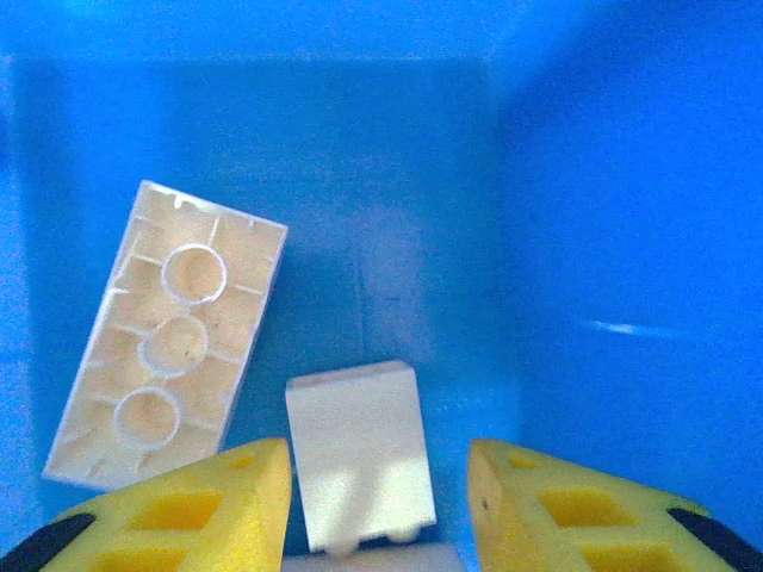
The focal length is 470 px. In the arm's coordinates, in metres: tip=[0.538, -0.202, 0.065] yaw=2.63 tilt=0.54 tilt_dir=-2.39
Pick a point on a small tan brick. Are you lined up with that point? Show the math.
Small tan brick: at (359, 458)
Where the gripper would land: (364, 439)
Error right in the image ≈ -0.001 m
Error up in the image ≈ -0.005 m
Image right, in the arm's axes = (cos(yaw), sin(yaw)) = (cos(2.63), sin(2.63)) = (-0.872, 0.490)
Image up, in the arm's axes = (-sin(yaw), cos(yaw)) = (-0.490, -0.872)
Move = error right × image right + error up × image up = -0.001 × (-0.872, 0.490) + (-0.005) × (-0.490, -0.872) = (0.003, 0.004) m
Target = tip + move = (0.538, -0.202) + (0.003, 0.004) = (0.541, -0.198) m
Length of the move = √(0.003² + 0.004²) = 0.005 m
Lined up (within 0.02 m)? 0.005 < 0.02, so yes
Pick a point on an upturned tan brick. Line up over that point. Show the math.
Upturned tan brick: at (168, 350)
Where the gripper would land: (364, 439)
Error right in the image ≈ -0.043 m
Error up in the image ≈ 0.022 m
Image right, in the arm's axes = (cos(yaw), sin(yaw)) = (cos(2.63), sin(2.63)) = (-0.872, 0.490)
Image up, in the arm's axes = (-sin(yaw), cos(yaw)) = (-0.490, -0.872)
Move = error right × image right + error up × image up = -0.043 × (-0.872, 0.490) + 0.022 × (-0.490, -0.872) = (0.027, -0.040) m
Target = tip + move = (0.538, -0.202) + (0.027, -0.040) = (0.565, -0.242) m
Length of the move = √(0.027² + (-0.040)²) = 0.048 m
Lined up before moving (within 0.02 m)? 0.048 ≥ 0.02, so no
